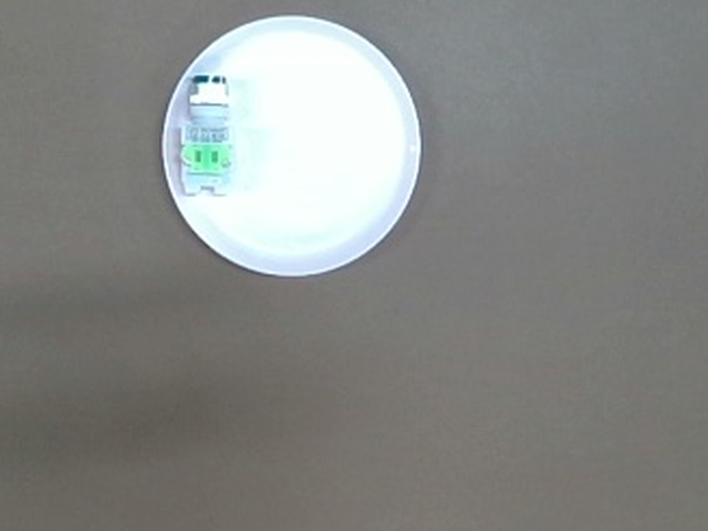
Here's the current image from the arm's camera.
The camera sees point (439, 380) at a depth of 25.4 inches.
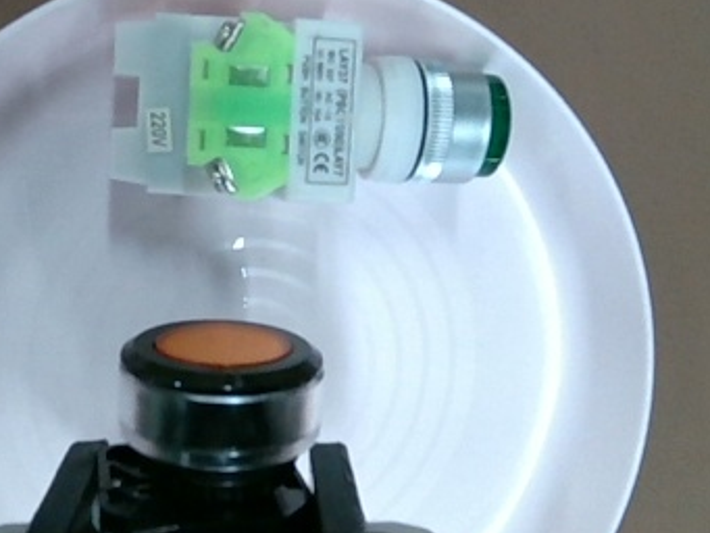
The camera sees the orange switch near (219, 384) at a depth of 5.0 inches.
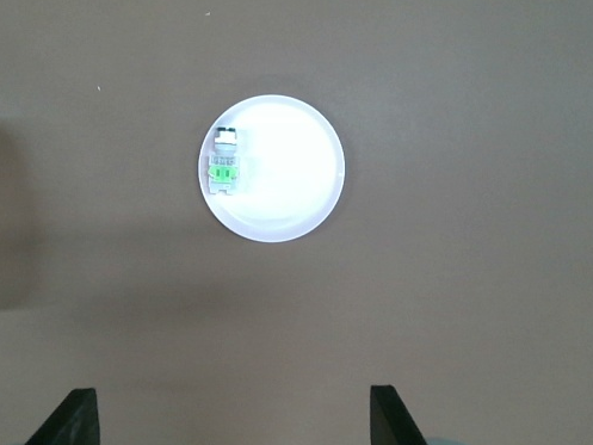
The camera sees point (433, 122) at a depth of 23.6 inches.
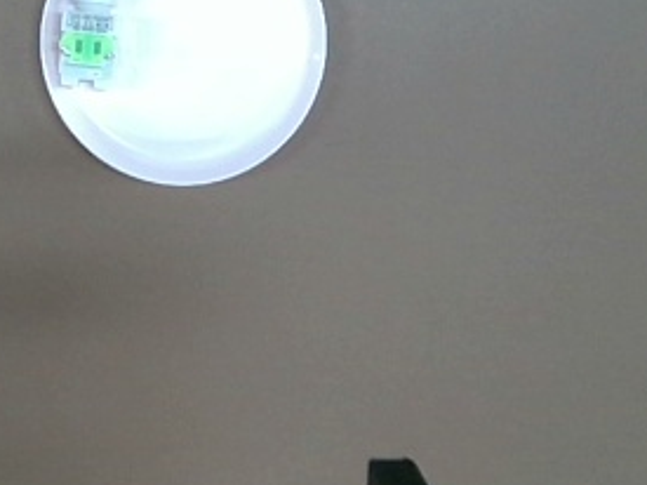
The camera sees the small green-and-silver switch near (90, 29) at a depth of 21.5 inches.
